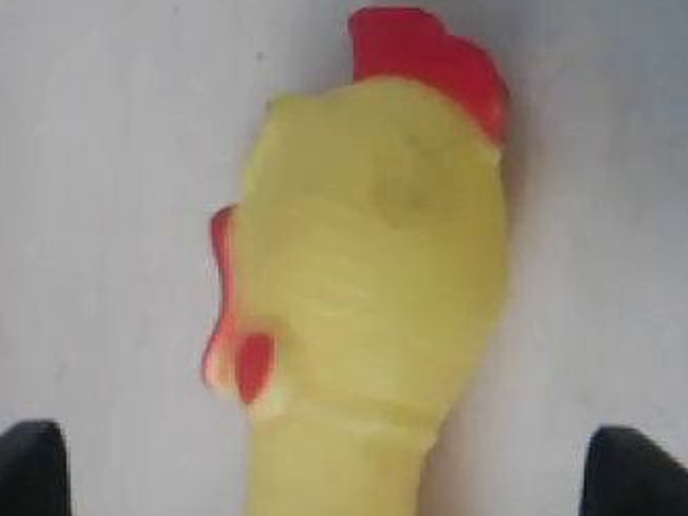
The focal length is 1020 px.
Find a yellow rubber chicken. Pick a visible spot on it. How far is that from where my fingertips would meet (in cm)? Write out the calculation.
Where the fingertips would meet: at (331, 494), depth ≈ 12.0 cm
Yellow rubber chicken: at (358, 248), depth ≈ 14.4 cm
Ahead = object depth - fingertip depth = 14.4 - 12.0 = 2.4 cm
Right of the fingertips ≈ 0.4 cm
Down from the fingertips ≈ -2.8 cm
Straight-line distance = √(ahead² + right² + down²) = √(2.4² + 0.4² + (-2.8)²) = 3.7 cm
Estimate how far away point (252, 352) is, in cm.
15.0
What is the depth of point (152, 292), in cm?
20.3
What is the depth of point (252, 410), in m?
0.149
